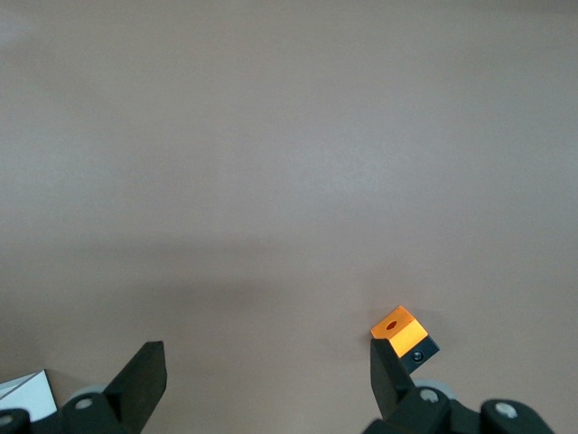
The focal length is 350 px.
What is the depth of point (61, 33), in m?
0.591
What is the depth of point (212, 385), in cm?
62.8
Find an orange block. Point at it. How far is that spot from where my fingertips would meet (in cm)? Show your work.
Where the fingertips would meet: at (268, 345), depth ~ 16.4 cm
Orange block: at (398, 327), depth ~ 56.2 cm
Ahead = object depth - fingertip depth = 56.2 - 16.4 = 39.8 cm
Right of the fingertips ~ 18.4 cm
Down from the fingertips ~ 11.6 cm
Distance = sqrt(ahead**2 + right**2 + down**2) = sqrt(39.8**2 + 18.4**2 + 11.6**2) = 45.4 cm
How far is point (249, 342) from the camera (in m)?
0.623
